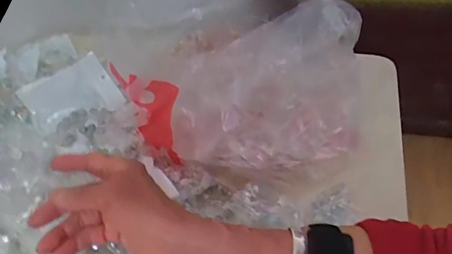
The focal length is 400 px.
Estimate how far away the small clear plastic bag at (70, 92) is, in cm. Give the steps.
Opposite edges: (32, 122), (113, 81)
Actual span ≈ 11.8 cm
Apparent span = √((113 - 32)² + (122 - 81)²) = 91 px
Depth = focal length · actual span / apparent span = 400 · 11.8 / 91 = 51.9 cm
